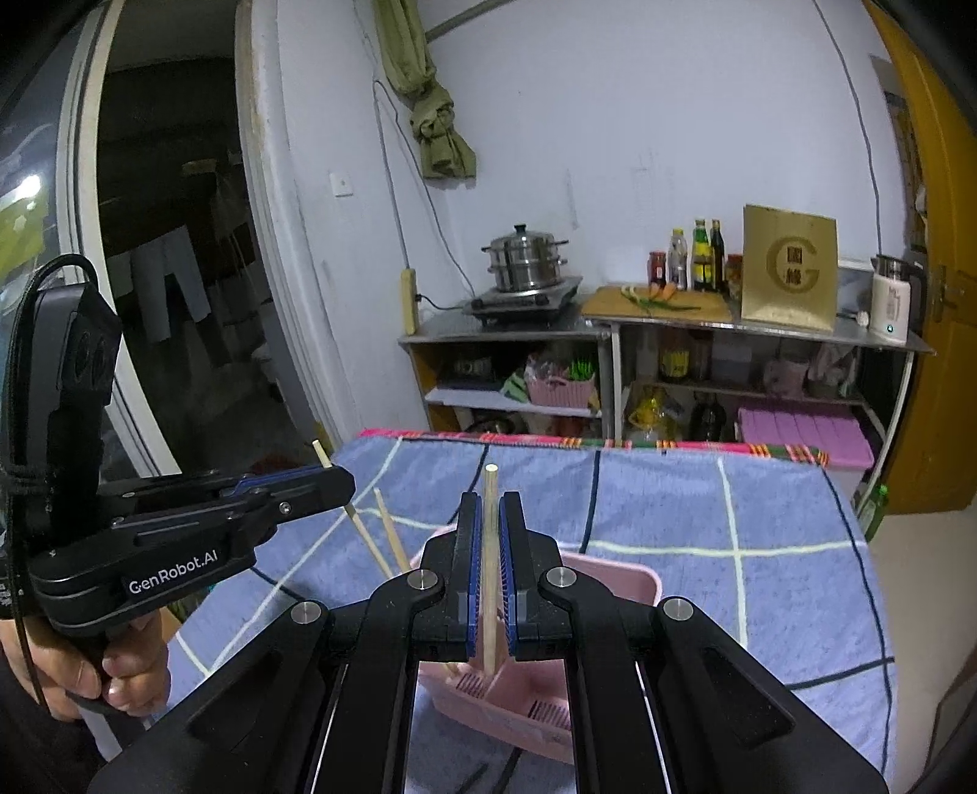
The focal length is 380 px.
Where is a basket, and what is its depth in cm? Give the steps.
Location: (557, 393)
Edges: (528, 393), (592, 392)
Size in pixels = √((592 − 528)² + (393 − 392)²) = 64 px
Real size ≈ 21.2 cm
Distance from the camera = focal length × real size ÷ size in pixels = 380 × 21.2 ÷ 64 = 125.9 cm
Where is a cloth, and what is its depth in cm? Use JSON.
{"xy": [755, 539], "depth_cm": 30.8}
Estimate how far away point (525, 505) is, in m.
0.443
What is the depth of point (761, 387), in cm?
108.9
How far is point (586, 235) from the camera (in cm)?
131.1
